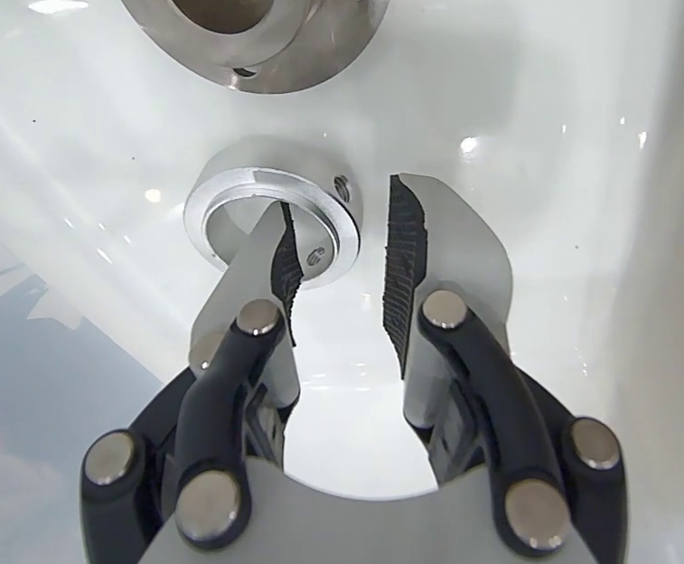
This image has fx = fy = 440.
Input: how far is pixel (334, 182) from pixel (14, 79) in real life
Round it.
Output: Close to 9 cm.
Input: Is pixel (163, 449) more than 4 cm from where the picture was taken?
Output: yes
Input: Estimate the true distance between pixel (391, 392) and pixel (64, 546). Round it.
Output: Best guess: 14 cm.
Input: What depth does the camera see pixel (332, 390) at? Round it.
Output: The camera is 23 cm from pixel (332, 390).
